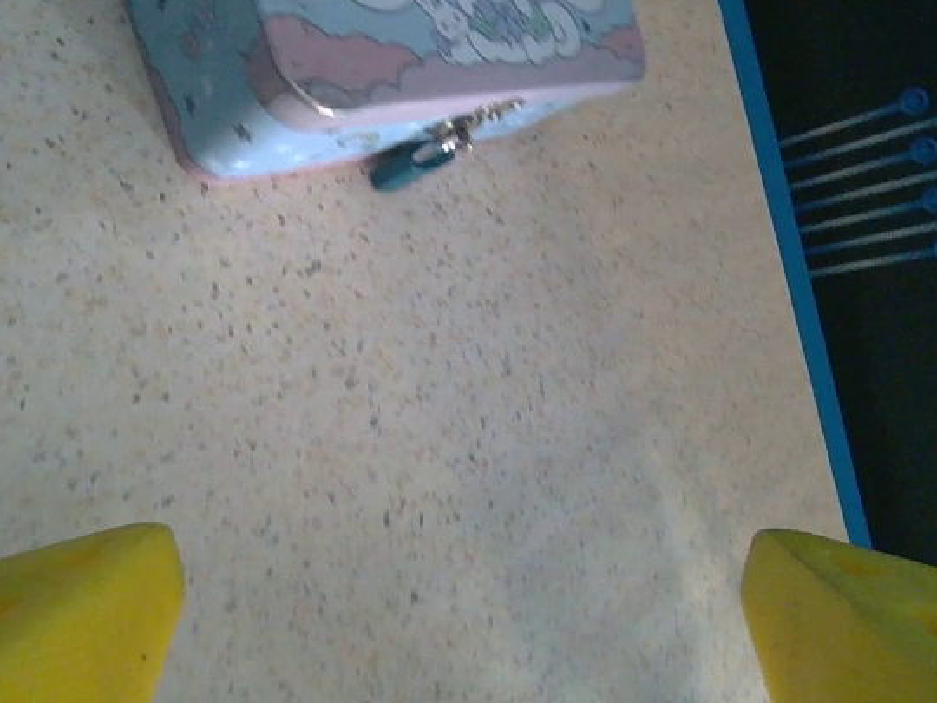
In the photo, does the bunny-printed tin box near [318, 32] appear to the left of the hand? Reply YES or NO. YES.
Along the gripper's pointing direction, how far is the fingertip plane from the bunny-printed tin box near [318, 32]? That'd be 0.115 meters.
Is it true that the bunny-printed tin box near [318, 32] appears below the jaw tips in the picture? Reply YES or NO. NO.
